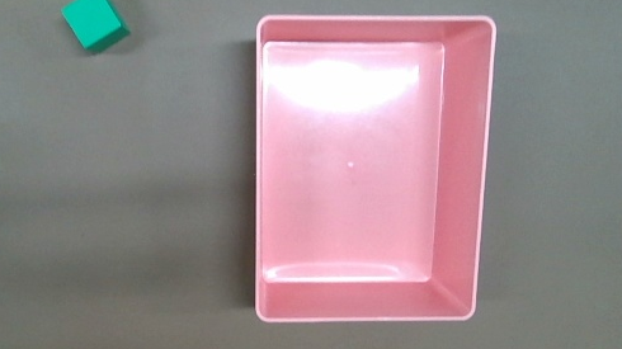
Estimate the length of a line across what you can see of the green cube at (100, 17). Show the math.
Physical size ≈ 5.2 cm
Edges: (75, 35), (115, 8)
Size in pixels = √((115 - 75)² + (35 - 8)²) = 48 px
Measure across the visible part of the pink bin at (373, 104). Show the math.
Physical size ≈ 32.7 cm
Edges: (374, 318), (376, 16)
Size in pixels = √((376 - 374)² + (318 - 16)²) = 302 px
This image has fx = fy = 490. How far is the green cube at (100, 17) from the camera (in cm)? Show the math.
Distance = focal length · physical size / size in pixels = 490 · 5.2 / 48 = 53.1 cm
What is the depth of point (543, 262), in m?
0.632
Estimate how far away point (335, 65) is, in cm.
59.0
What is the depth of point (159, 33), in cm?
58.1
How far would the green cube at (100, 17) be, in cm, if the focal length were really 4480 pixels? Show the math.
Distance = focal length · physical size / size in pixels = 4480 · 5.2 / 48 = 485.3 cm
